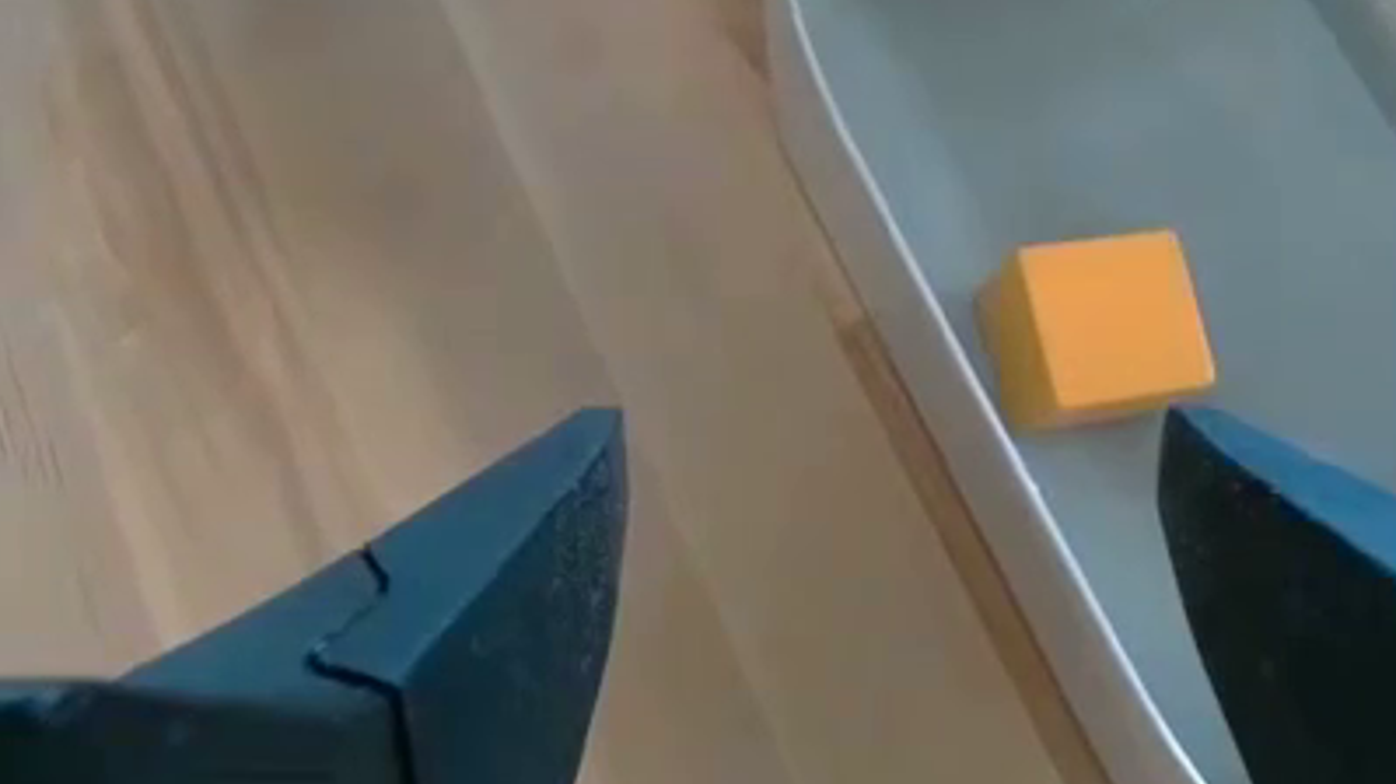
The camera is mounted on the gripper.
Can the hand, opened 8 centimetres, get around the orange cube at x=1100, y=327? Yes
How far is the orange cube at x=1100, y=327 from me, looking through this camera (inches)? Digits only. 7.9
